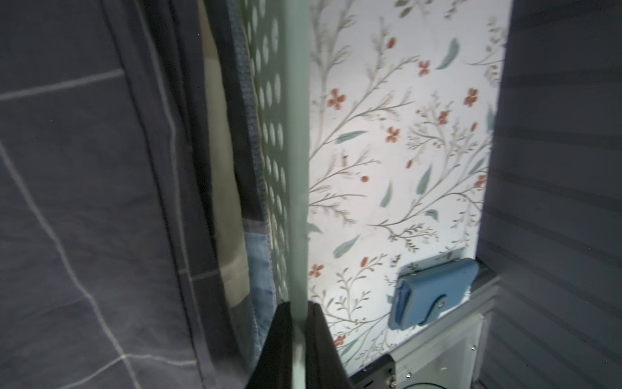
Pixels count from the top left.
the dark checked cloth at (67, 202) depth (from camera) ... 4 in
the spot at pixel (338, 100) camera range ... 7 in
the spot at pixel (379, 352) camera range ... 12 in
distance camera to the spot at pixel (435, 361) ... 14 in
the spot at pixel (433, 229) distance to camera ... 10 in
